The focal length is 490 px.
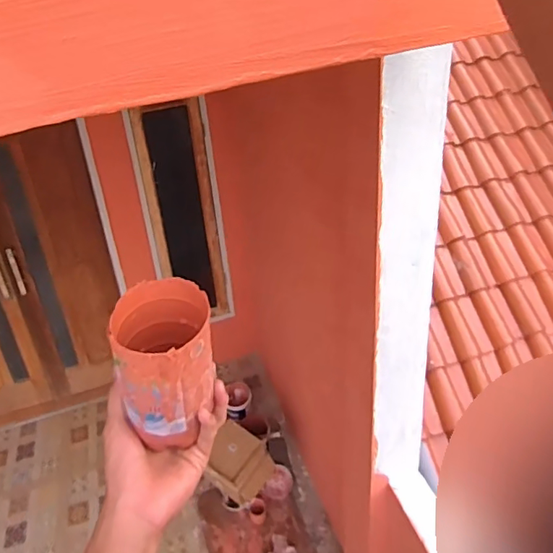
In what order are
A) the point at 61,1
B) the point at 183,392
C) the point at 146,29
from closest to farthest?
the point at 61,1 → the point at 146,29 → the point at 183,392

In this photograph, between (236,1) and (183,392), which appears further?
(183,392)

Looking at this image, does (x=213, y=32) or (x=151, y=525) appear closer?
(x=213, y=32)

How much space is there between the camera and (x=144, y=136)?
2.550 m

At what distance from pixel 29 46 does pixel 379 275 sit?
129.0 cm

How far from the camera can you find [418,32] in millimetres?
265

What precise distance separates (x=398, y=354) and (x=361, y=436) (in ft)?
1.343

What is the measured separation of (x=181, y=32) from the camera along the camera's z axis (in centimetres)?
22.2

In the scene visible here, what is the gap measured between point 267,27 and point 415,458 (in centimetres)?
178.9

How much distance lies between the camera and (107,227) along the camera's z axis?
109.49 inches

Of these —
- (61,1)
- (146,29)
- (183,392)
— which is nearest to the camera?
(61,1)

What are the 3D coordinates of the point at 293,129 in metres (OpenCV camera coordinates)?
(0.088, -0.885, 2.787)

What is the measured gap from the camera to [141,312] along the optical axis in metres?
0.468

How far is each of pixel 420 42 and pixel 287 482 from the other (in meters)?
2.785

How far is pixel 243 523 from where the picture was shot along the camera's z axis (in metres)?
2.718

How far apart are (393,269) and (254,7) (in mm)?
1236

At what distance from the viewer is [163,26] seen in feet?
0.712

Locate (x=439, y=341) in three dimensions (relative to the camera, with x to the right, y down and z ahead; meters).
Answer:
(0.735, 0.255, 2.503)

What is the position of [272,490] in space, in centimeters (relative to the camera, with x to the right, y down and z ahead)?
(-5.3, 101.6, 278.2)

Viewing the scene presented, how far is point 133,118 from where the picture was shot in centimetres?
249.0

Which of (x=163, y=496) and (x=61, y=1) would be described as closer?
(x=61, y=1)

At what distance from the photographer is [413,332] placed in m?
1.570

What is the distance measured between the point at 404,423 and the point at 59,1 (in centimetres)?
172.8
